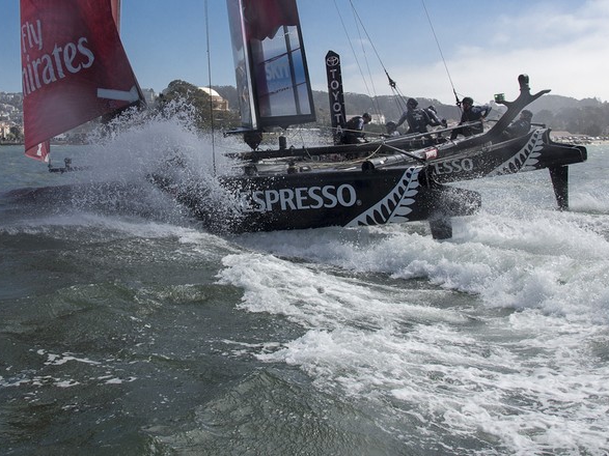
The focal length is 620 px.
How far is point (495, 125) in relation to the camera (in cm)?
877

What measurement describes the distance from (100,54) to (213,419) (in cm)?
710

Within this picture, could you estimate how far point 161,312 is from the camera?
4.19m

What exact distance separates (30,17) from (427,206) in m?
5.96

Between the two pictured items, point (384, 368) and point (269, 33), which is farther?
point (269, 33)

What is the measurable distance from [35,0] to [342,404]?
25.9ft

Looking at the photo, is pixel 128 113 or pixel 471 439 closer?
pixel 471 439

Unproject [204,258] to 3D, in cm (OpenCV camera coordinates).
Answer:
(-99, 30, 613)

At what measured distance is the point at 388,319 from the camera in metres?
4.29

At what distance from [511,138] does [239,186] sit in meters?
3.97

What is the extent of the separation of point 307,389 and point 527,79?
7099 mm

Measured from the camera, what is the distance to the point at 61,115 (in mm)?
8494

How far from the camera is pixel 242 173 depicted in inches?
316

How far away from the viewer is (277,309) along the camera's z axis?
4.43 m

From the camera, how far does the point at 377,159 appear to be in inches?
320

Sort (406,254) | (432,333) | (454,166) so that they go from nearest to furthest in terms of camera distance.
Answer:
(432,333)
(406,254)
(454,166)

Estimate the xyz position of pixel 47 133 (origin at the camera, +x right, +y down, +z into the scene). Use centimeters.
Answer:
(-351, -130, 848)

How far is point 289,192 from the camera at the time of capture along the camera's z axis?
739cm

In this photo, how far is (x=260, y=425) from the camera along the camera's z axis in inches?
102

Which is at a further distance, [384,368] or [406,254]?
[406,254]

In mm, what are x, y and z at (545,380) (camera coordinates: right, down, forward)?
(1247, 793, 3182)

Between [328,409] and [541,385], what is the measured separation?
1165 mm

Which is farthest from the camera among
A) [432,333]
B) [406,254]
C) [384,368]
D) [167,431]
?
[406,254]
